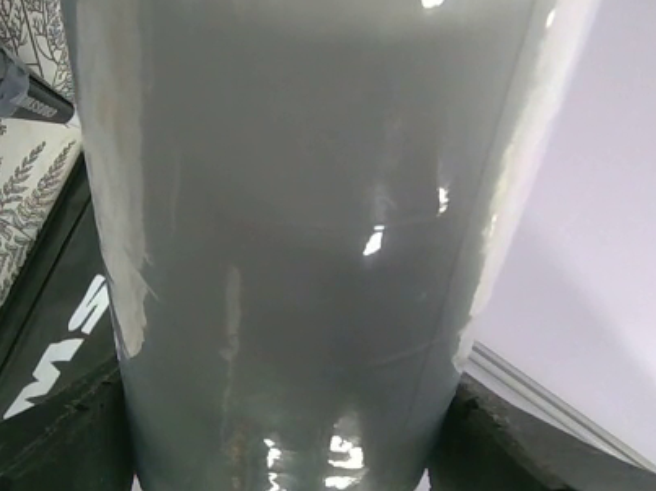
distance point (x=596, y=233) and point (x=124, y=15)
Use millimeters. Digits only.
817
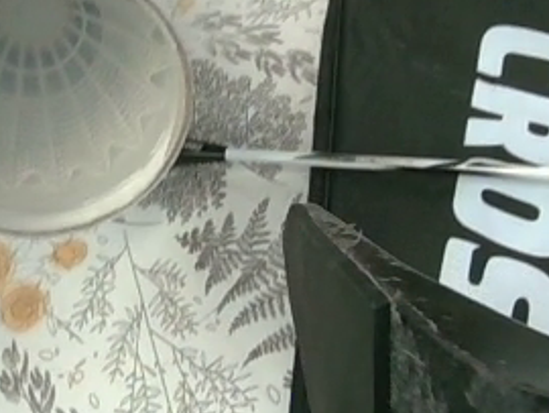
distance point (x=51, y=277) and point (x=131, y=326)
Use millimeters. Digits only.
60
